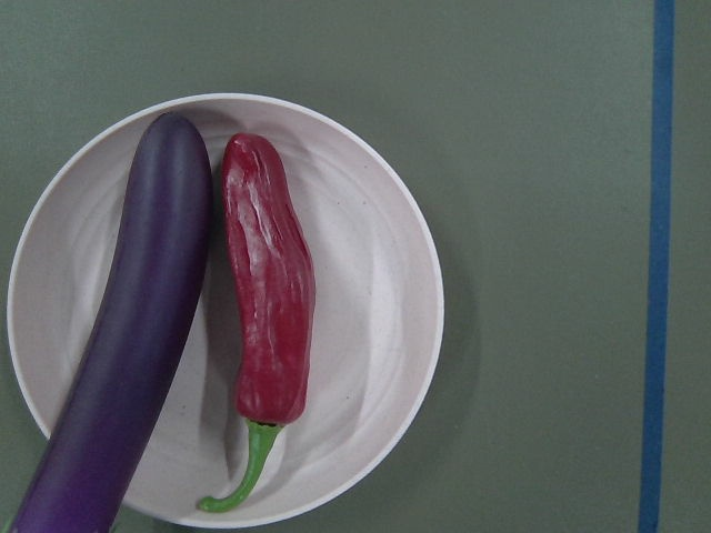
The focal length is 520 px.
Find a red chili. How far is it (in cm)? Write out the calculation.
Position in the image: (268, 300)
Opposite edges: (250, 494), (274, 149)
Apparent size = √((274 - 250)² + (494 - 149)²) = 346 px
Actual size ≈ 15.9 cm
Distance from the camera = focal length · actual size / apparent size = 520 · 15.9 / 346 = 23.9 cm
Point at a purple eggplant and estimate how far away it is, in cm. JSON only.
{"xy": [134, 354], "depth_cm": 21.2}
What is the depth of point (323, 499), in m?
0.229
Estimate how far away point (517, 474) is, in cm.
25.6
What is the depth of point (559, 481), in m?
0.255
